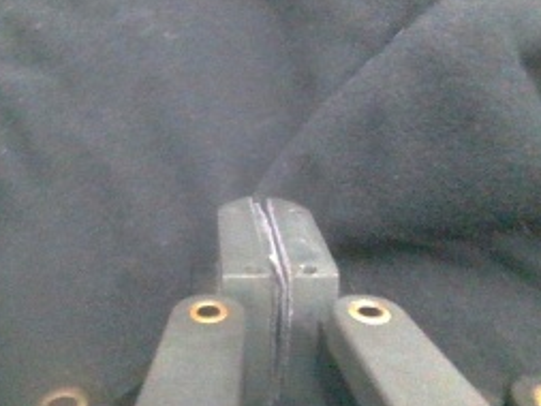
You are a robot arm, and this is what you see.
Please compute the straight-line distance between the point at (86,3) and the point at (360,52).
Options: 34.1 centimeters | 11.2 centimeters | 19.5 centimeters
11.2 centimeters
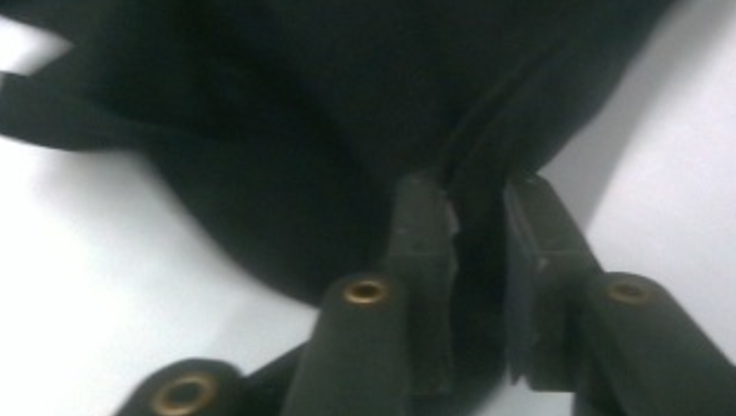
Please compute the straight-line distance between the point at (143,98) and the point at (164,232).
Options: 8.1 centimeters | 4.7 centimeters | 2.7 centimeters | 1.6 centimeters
4.7 centimeters
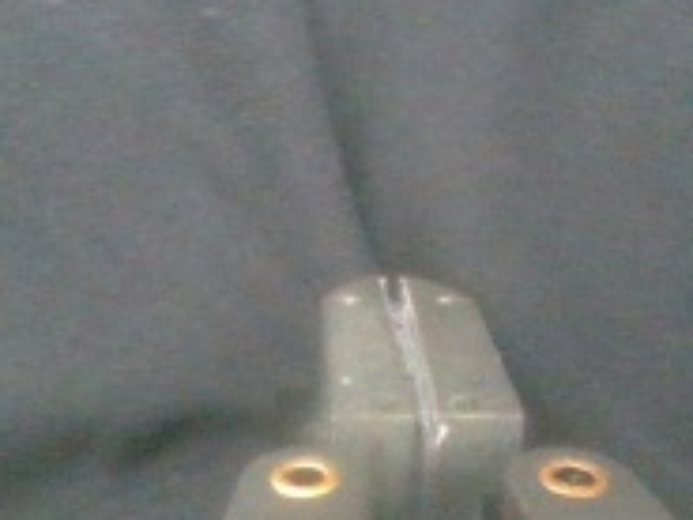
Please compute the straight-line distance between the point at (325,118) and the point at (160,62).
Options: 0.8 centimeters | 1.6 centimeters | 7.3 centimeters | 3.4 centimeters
3.4 centimeters
